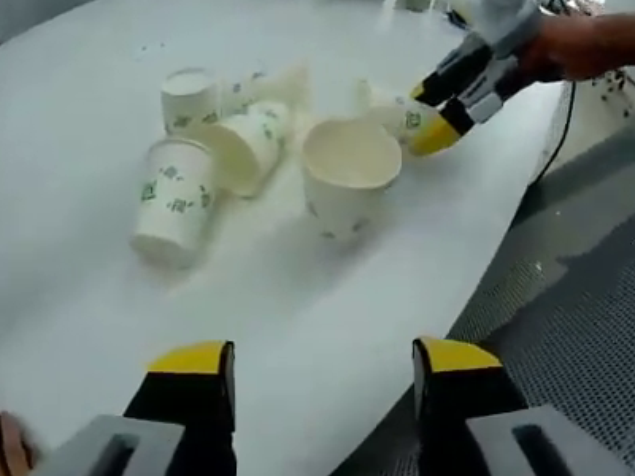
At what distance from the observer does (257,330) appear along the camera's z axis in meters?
0.242

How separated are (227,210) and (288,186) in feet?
0.207

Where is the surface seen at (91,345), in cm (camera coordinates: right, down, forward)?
(-17.7, 9.2, 21.4)

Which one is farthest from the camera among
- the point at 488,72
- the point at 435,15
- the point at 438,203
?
the point at 435,15

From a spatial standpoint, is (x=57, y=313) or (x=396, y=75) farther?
(x=396, y=75)

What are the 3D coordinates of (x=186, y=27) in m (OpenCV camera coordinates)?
(-0.263, -0.402, 0.529)

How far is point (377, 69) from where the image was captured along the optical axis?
47.5cm

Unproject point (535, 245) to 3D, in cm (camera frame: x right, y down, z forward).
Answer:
(24.9, 1.7, 32.9)

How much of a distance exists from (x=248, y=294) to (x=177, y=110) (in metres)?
0.175

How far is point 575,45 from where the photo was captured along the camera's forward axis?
0.647 ft

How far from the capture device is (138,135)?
344mm

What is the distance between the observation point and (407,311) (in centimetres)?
26.0

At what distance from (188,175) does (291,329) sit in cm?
13.9

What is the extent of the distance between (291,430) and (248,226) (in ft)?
0.569

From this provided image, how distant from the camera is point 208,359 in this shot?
0.318 ft

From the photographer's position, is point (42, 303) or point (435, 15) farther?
point (435, 15)

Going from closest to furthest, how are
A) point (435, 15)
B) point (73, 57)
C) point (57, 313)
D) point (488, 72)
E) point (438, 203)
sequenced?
point (57, 313)
point (488, 72)
point (438, 203)
point (73, 57)
point (435, 15)

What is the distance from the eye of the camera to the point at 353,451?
0.648ft

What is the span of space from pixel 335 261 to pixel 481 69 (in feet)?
0.810

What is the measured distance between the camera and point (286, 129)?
0.311m

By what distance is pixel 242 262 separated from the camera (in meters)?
0.272

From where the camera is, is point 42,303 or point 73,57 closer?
point 42,303

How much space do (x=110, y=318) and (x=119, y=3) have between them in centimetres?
89.2
